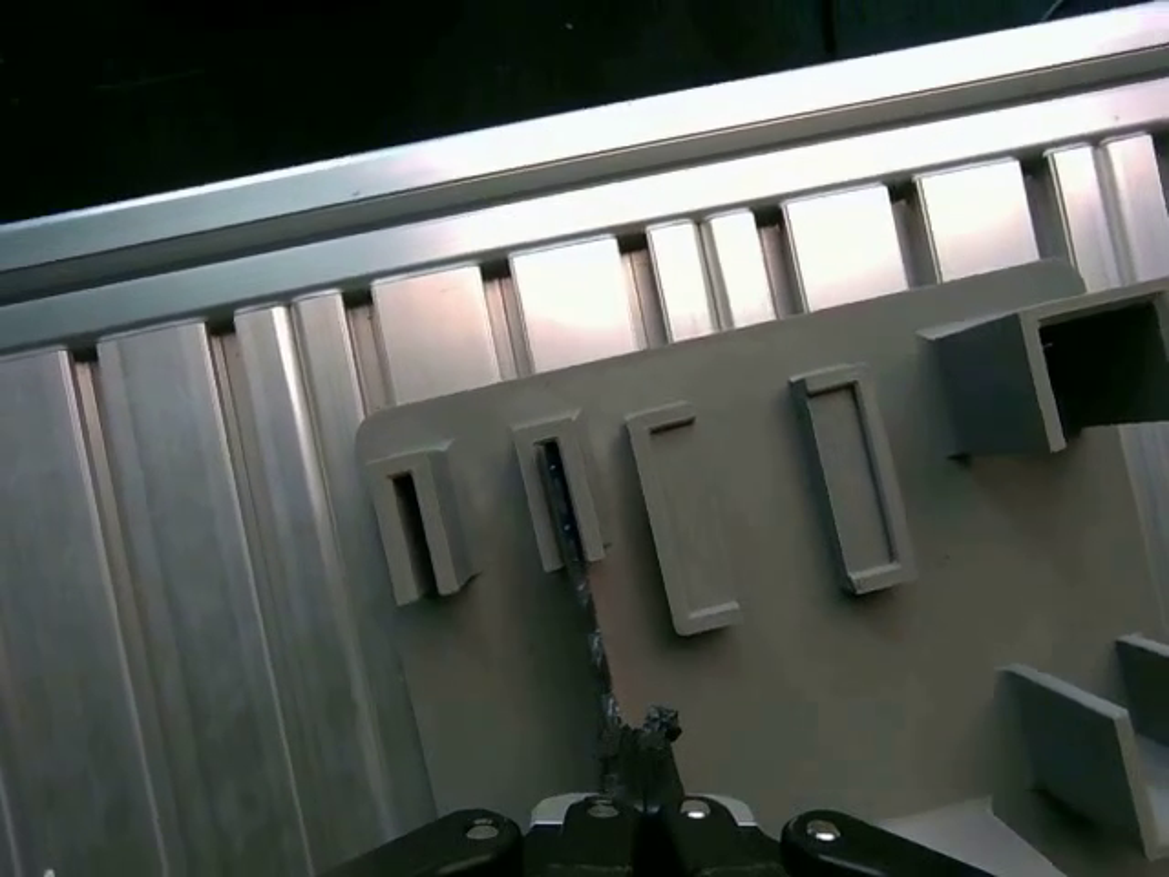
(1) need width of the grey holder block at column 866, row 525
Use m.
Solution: The grey holder block at column 866, row 525 is roughly 0.019 m across.
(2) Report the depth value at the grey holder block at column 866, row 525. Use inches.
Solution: From the lens, the grey holder block at column 866, row 525 is about 7.4 in away.
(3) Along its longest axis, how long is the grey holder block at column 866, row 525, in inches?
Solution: Along its longest axis, the grey holder block at column 866, row 525 measures 2.3 in.
